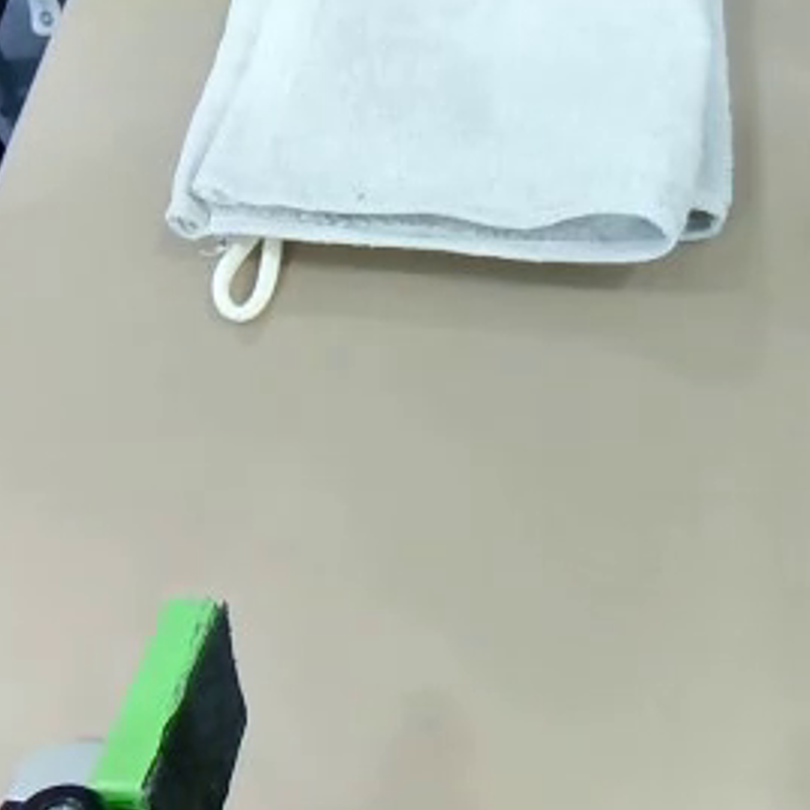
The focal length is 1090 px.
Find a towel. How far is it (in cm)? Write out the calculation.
Location: (468, 49)
Edge pixels: (204, 92), (728, 73)
Size in the image = sqrt((728 - 204)^2 + (92 - 73)^2) = 524 px
Real size ≈ 18.9 cm
Distance = focal length * real size / size in the image = 1090 * 18.9 / 524 = 39.3 cm
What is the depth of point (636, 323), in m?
0.344
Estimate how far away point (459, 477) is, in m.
0.322
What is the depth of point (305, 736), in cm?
28.7
